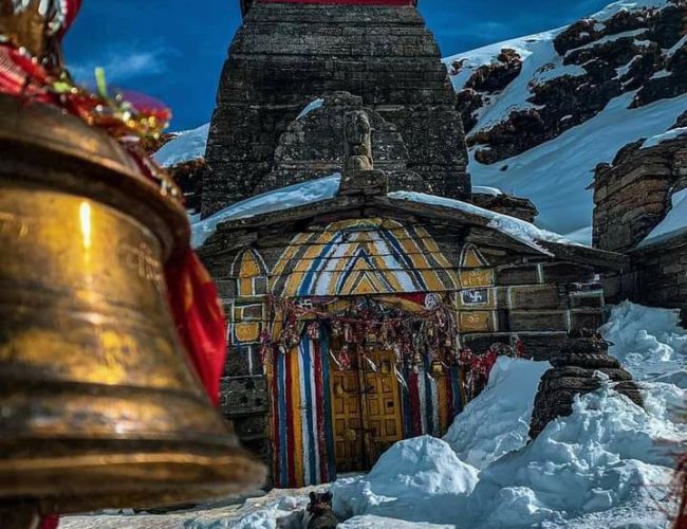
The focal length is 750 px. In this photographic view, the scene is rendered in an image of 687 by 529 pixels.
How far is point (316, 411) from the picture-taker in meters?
11.6

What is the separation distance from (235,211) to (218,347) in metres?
10.4

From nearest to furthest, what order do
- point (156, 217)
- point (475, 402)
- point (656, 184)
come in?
point (156, 217), point (475, 402), point (656, 184)

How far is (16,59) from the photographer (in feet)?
4.61

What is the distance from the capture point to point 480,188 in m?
21.2

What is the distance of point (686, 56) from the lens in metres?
41.9

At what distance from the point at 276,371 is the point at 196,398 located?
10.4 meters

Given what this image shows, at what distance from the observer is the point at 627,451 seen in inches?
284

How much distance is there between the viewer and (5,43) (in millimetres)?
1459

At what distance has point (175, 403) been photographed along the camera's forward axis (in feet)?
3.83

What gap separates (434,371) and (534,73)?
4617 cm

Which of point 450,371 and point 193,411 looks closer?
point 193,411

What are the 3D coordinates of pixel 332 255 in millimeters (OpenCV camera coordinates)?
(-175, -142, 11805)

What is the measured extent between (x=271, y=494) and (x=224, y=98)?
10778 mm

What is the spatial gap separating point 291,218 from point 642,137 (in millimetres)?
29990

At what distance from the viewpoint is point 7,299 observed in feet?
3.47

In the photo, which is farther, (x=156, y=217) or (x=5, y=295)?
(x=156, y=217)

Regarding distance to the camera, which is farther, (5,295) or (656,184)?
(656,184)

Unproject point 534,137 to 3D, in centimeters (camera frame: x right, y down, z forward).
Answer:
(1175, -784, 4609)

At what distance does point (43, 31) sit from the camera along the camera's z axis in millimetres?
1603

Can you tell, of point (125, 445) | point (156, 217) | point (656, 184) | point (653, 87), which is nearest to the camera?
point (125, 445)

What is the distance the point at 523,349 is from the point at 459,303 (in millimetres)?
1233

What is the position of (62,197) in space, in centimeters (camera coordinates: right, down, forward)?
(-45, -11, 119)
